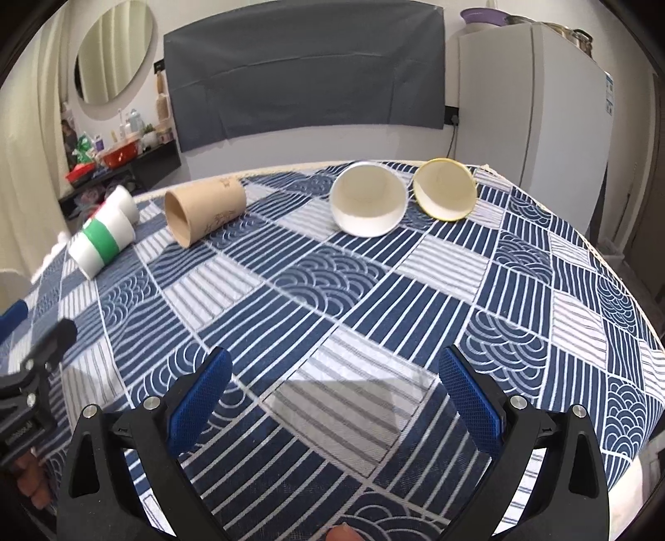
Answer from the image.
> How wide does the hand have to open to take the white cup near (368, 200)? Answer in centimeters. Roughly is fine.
8 centimeters
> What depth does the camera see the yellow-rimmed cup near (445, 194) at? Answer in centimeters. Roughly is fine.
27 centimeters
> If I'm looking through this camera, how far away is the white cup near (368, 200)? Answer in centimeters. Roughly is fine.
25 centimeters
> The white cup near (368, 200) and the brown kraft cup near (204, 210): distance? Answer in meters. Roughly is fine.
0.17 meters
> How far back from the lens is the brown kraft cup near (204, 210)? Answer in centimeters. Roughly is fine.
24 centimeters
